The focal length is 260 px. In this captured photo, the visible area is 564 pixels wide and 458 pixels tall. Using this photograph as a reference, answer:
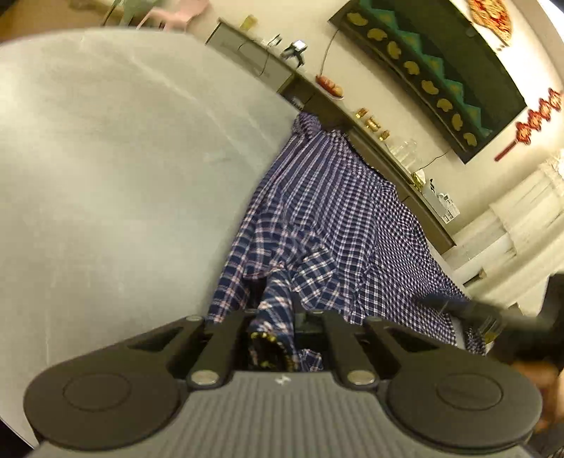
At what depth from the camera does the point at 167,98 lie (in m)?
0.26

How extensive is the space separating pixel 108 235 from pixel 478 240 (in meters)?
2.23

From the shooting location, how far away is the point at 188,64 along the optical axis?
0.37 m

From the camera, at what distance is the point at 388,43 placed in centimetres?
130.0

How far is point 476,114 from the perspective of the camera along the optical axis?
1.38 meters

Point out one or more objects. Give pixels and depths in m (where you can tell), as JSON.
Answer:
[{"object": "grey table", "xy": [123, 159], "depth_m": 0.176}, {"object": "plaid shirt", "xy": [338, 226]}]

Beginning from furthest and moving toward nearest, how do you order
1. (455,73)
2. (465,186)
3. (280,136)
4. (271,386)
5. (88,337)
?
1. (465,186)
2. (455,73)
3. (280,136)
4. (88,337)
5. (271,386)

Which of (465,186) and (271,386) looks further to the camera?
(465,186)

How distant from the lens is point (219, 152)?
26.6 cm

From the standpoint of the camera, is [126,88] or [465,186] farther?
[465,186]

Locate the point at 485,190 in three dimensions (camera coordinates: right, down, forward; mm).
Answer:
(1701, -431, 1742)

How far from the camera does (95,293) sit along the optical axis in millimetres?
115

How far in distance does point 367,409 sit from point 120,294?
135mm

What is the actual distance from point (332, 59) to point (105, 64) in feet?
5.91

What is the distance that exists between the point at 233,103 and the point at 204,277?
31.7cm

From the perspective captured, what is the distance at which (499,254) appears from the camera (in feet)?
5.26

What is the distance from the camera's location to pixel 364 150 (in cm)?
154.9

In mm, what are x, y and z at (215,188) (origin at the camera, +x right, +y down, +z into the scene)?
(-63, -47, 229)
